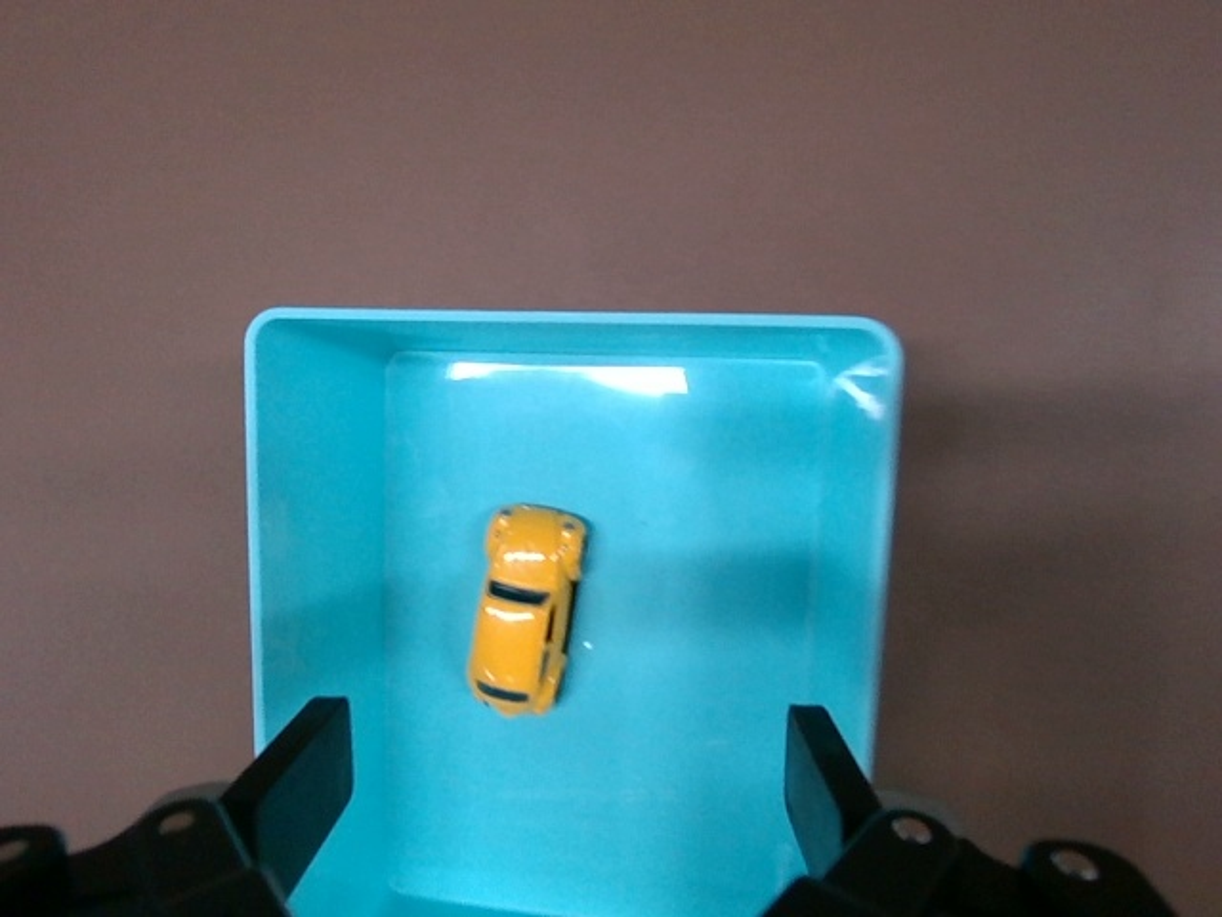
<question>Estimate how far from the lens the car is. Measure in meters. Number only.</question>
<answer>0.346</answer>
<question>the car how wide
Measure in meters. Number only.</question>
<answer>0.046</answer>
<question>Let me check the distance from the bin at pixel (x=316, y=537) to the car at pixel (x=526, y=608). Measure in meters. Number only.</question>
<answer>0.100</answer>
<question>At what distance from the camera does the bin appear? Measure in meters. Number only.</question>
<answer>0.331</answer>
